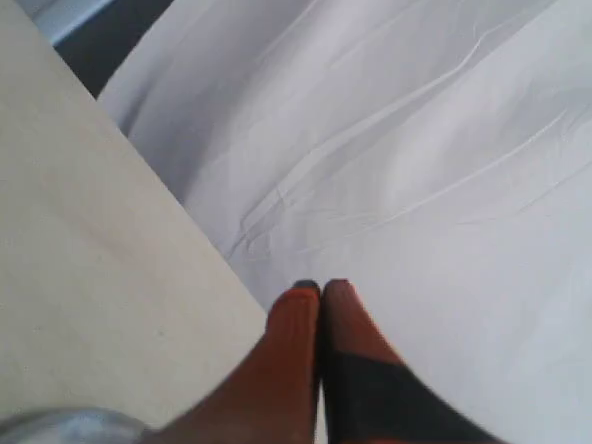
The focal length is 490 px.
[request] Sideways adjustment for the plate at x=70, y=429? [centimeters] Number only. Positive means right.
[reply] -15.6
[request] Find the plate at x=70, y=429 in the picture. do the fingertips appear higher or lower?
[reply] higher
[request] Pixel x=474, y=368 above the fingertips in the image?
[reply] no
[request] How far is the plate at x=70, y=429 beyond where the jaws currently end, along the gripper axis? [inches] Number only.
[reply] 5.3
